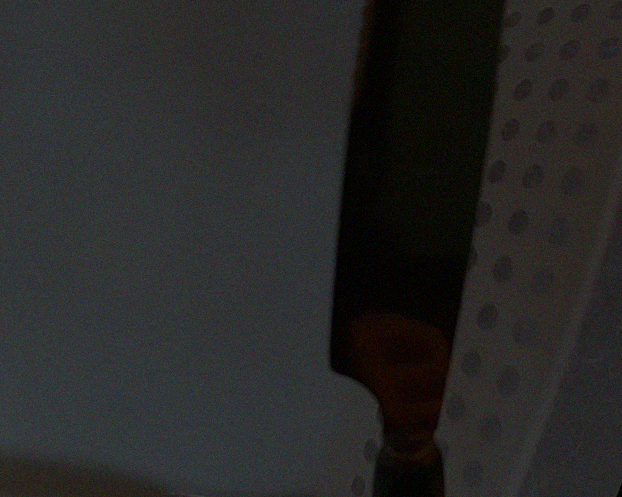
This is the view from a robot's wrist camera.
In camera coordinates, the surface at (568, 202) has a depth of 155mm.
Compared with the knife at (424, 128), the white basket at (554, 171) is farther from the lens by 101mm.
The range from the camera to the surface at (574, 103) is 162mm.
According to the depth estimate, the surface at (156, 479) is 188mm from the camera.
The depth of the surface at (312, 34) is 184mm.
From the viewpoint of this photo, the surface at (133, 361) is 179mm away.
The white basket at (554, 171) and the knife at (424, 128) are 118mm apart.
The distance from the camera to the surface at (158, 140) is 171mm.
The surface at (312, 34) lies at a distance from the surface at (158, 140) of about 61mm.
